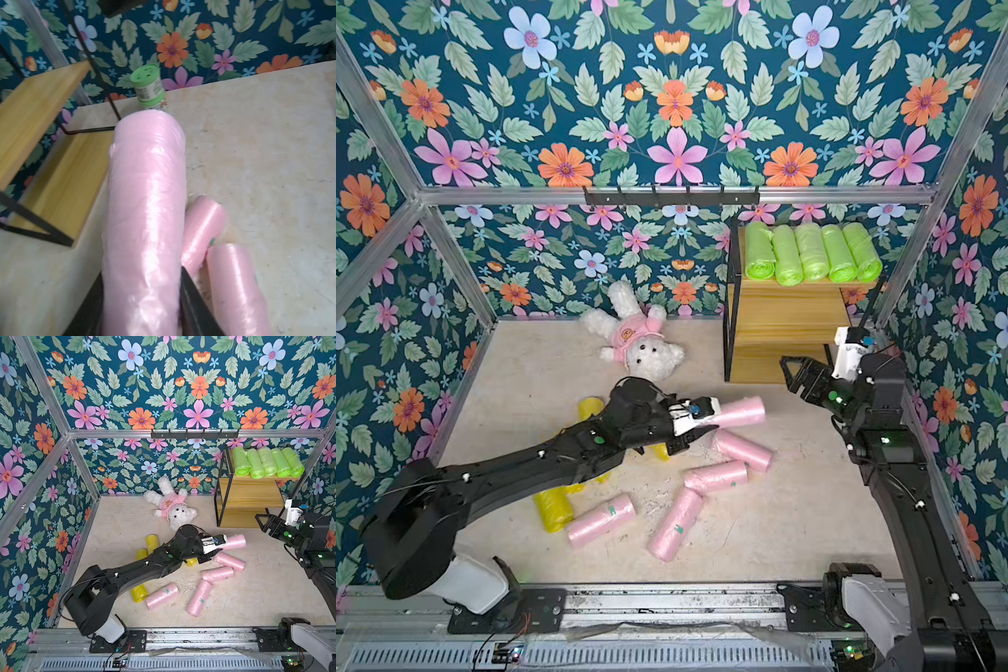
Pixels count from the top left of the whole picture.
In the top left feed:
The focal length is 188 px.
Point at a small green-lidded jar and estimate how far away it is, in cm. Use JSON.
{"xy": [149, 87], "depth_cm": 42.0}
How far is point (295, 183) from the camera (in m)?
0.29
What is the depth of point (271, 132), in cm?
35.7
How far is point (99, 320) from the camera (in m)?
0.07
